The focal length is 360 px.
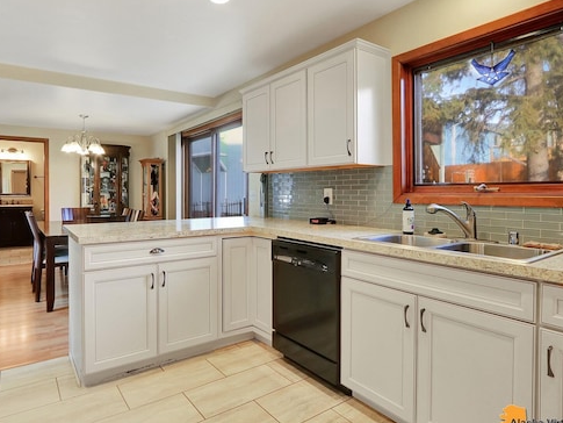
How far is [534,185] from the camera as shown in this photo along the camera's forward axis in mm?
2002

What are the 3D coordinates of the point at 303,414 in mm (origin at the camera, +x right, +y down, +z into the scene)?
(109, 1057, 1909)

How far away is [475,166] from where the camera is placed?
227 cm

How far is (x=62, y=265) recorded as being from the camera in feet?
12.5

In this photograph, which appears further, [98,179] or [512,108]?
[98,179]

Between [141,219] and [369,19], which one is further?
[141,219]

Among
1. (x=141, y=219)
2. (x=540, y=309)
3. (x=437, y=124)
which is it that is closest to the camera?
(x=540, y=309)

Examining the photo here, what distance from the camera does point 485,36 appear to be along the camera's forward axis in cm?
212

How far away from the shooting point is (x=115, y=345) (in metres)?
2.16

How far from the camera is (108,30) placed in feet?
8.64

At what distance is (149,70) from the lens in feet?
11.6

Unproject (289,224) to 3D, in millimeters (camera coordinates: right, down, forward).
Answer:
(57, 107, 2900)

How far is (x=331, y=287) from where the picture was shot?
209 cm

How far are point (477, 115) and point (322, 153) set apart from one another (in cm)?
97

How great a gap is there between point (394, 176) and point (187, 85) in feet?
8.82

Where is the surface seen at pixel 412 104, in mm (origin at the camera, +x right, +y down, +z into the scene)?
(892, -738, 2552)

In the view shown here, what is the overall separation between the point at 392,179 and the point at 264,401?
5.40ft

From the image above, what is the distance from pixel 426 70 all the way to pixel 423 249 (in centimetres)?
140

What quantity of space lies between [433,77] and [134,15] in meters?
2.09

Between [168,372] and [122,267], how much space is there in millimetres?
754

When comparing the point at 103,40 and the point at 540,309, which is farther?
the point at 103,40

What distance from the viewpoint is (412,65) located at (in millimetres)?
2526

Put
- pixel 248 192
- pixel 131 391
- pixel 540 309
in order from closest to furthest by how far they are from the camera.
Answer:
pixel 540 309 < pixel 131 391 < pixel 248 192
